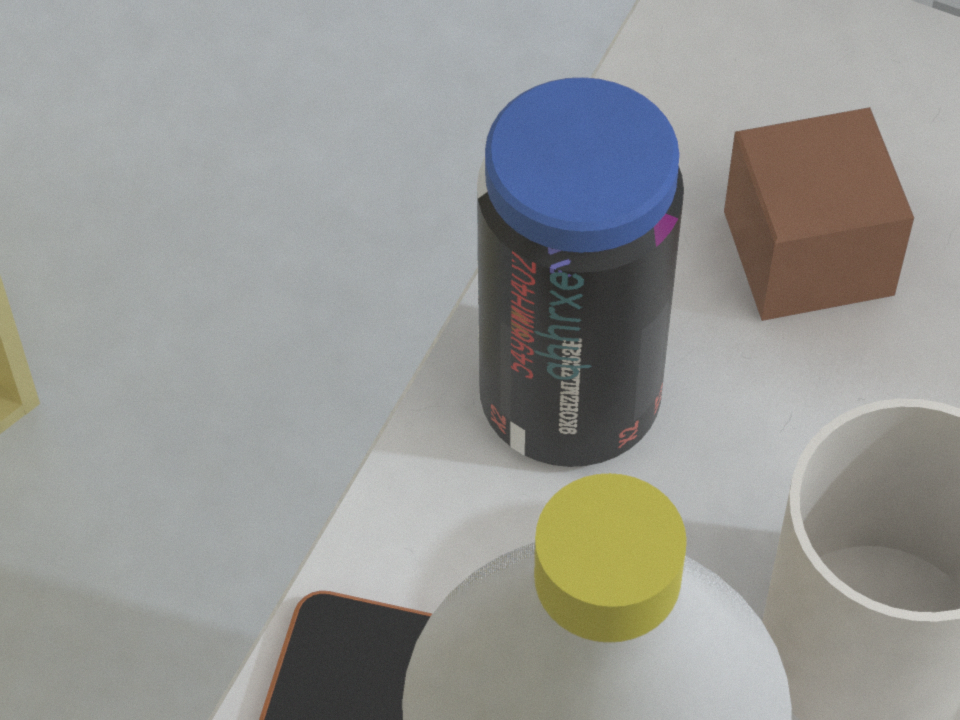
the jar located at (576, 269) camera range (centimeters) = 72.7
camera-to-cube located at (817, 213) distance (centimeters) = 83.1
more remote of the spot at (572, 466) and the spot at (477, 131) = spot at (477, 131)
the spot at (762, 77) camera range (centimeters) = 93.1
extra camera distance the spot at (437, 323) compared to the spot at (803, 672) (centimeters) = 116.8
the spot at (670, 305) z distance from camera (centimeters) = 78.5
